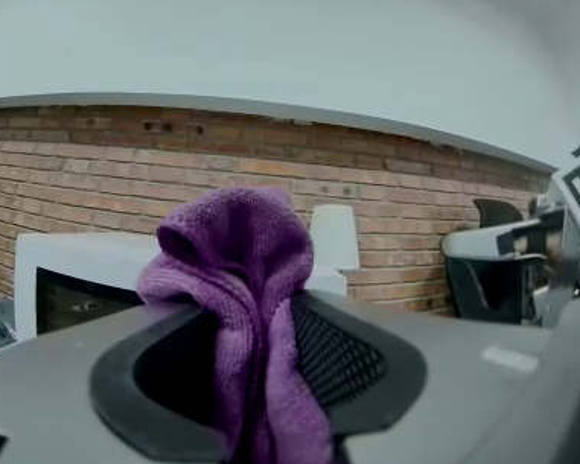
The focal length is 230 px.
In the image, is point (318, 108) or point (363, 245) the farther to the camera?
point (363, 245)

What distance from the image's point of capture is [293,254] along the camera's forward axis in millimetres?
112

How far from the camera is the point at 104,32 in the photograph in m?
0.455

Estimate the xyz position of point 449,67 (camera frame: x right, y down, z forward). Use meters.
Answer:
(0.747, -0.670, 0.772)

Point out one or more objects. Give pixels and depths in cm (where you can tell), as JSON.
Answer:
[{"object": "microwave", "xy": [70, 285]}, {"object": "purple cloth", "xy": [248, 324], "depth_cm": 10.3}]

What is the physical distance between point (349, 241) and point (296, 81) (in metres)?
0.507

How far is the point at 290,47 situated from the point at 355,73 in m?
0.242

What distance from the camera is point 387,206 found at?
2.772 feet

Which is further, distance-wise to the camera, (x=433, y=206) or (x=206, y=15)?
(x=433, y=206)

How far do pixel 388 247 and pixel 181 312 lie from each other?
0.861 metres

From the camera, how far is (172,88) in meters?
0.534

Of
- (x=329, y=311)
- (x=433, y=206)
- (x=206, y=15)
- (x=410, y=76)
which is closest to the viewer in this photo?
(x=329, y=311)

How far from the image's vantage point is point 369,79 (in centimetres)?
67.4

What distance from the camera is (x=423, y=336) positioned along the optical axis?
7.0 centimetres

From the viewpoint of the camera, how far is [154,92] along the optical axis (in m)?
0.522

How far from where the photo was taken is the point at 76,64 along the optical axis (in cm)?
44.3

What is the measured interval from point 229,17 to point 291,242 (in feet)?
2.923

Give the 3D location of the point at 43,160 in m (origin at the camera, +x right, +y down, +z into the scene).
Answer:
(-0.937, -0.223, 0.548)
